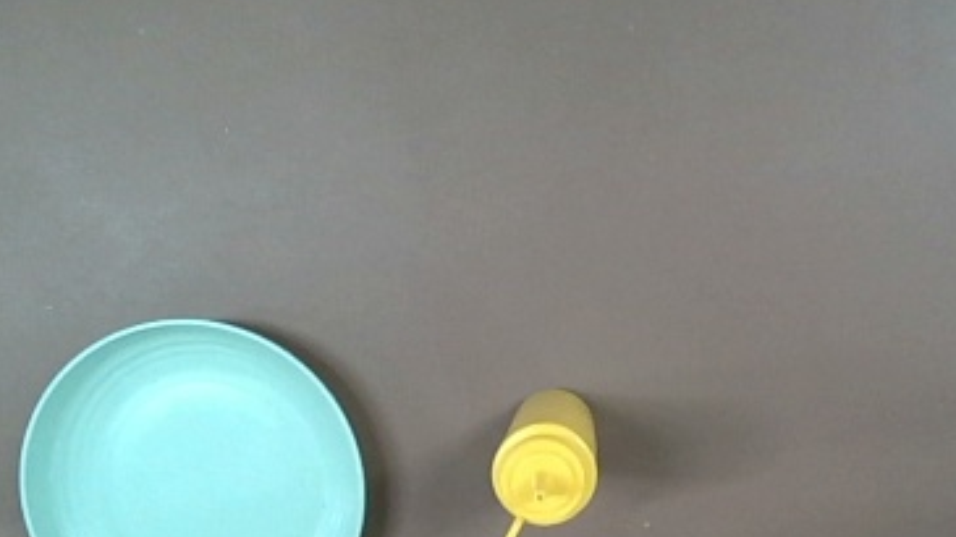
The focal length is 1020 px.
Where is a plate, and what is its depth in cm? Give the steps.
Location: (192, 467)
Endpoints: (22, 487), (362, 487)
Span in the image = 362 - 22 = 340 px
Actual span ≈ 19.7 cm
Distance = focal length · actual span / span in the image = 1020 · 19.7 / 340 = 59.1 cm
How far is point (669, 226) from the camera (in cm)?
58.8
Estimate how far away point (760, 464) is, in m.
0.607
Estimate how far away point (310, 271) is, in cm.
59.0
